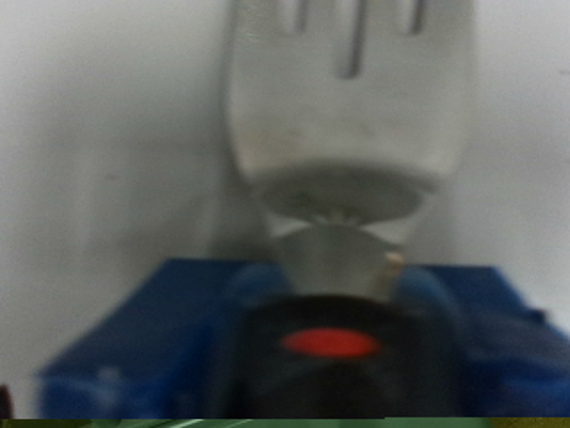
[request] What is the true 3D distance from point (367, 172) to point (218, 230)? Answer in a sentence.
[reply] The distance is about 29 mm.
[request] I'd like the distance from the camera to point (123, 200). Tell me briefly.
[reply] 99 mm, roughly.
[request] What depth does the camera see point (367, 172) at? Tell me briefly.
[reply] Close to 86 mm.
